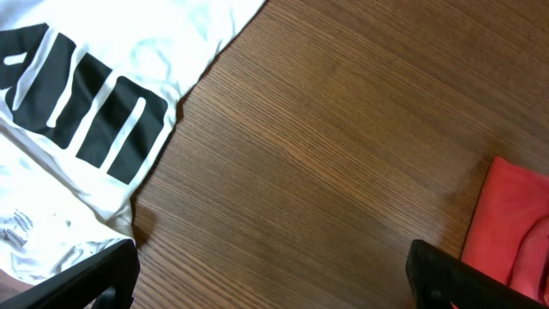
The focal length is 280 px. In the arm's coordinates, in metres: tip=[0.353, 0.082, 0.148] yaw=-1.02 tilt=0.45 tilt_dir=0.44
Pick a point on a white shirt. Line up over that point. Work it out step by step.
White shirt: at (95, 112)
Where the gripper would land: (264, 191)
Gap right in the image ≈ -0.139 m
Gap up in the image ≈ 0.066 m
Image right, in the arm's axes = (cos(yaw), sin(yaw)) = (cos(-1.02), sin(-1.02)) = (0.523, -0.852)
Image up, in the arm's axes = (-sin(yaw), cos(yaw)) = (0.852, 0.523)
Move = gap right * image right + gap up * image up = -0.139 * (0.523, -0.852) + 0.066 * (0.852, 0.523) = (-0.016, 0.153) m
New position = tip + move = (0.353, 0.082) + (-0.016, 0.153) = (0.337, 0.235) m
Distance to move = sqrt((-0.016)^2 + 0.153^2) = 0.154 m
Lined up before moving (within 0.02 m)? 0.154 >= 0.02, so no
